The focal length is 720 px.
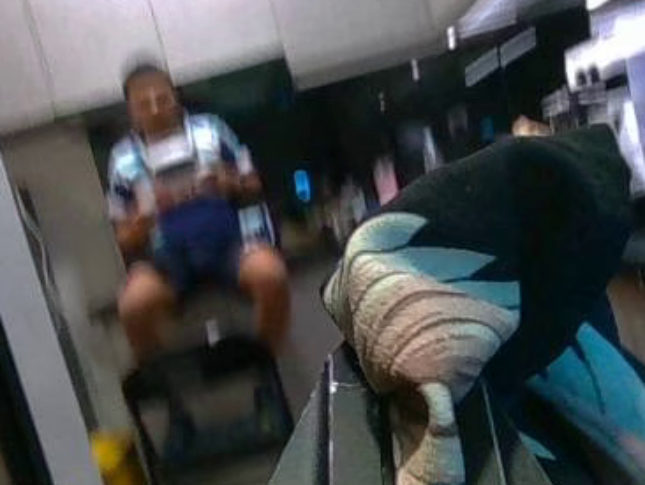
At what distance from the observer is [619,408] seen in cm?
11.9

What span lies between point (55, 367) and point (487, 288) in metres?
1.18

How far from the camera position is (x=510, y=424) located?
0.08 meters

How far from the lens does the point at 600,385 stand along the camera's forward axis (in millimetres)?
120

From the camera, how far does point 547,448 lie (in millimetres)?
102

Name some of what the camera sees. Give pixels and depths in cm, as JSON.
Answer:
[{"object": "patterned cloth", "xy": [473, 291], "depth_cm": 8.3}]

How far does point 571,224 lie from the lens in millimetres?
93

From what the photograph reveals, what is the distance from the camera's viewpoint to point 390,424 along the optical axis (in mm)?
78

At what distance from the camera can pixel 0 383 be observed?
3.319 feet

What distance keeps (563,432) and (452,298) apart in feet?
0.12

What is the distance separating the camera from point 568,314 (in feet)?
0.31

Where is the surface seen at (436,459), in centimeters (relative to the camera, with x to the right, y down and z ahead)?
(1.1, 2.2, 7.2)

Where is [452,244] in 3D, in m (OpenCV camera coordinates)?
(0.015, 0.000, 0.087)

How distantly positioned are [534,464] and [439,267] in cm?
2.4

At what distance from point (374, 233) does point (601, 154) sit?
0.04m
